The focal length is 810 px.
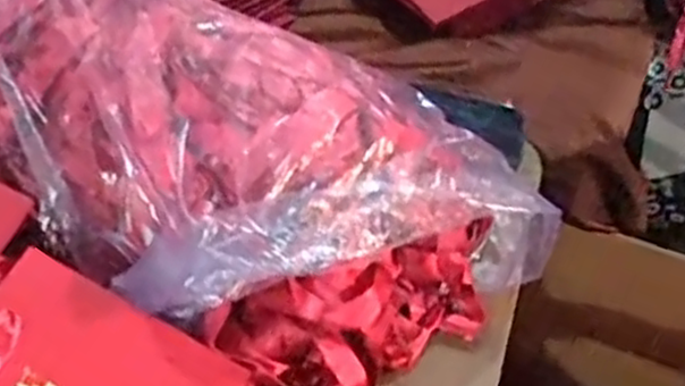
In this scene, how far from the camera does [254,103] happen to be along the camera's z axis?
52.0cm

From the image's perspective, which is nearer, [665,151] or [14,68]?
[14,68]

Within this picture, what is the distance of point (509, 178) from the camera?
0.541 metres

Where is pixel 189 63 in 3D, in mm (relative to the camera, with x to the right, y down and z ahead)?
(-100, -86, 535)

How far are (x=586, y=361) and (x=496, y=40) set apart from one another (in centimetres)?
39.5

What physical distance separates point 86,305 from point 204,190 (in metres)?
0.100

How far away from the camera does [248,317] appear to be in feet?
1.578

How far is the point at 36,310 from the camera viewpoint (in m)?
0.432

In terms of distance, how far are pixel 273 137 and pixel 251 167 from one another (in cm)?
2.5

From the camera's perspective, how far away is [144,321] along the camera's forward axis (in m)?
0.454

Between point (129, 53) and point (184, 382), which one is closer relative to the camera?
point (184, 382)

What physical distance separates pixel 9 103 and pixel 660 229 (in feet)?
2.241

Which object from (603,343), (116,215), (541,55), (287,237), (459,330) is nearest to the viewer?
(287,237)

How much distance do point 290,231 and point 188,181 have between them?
0.310 feet

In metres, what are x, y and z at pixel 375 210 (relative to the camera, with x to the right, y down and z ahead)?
(0.019, 0.010, 0.464)

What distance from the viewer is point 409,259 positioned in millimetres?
556

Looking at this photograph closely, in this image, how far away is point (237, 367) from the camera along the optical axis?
0.467 metres

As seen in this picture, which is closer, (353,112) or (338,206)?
(338,206)

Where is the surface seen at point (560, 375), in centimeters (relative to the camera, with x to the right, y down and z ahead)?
(26.0, 21.6, 96.4)

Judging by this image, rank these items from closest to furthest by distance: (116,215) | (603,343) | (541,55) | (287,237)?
(287,237) < (116,215) < (541,55) < (603,343)

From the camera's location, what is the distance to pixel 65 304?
439mm

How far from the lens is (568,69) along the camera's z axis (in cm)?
80.4

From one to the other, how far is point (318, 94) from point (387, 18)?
36.7 centimetres
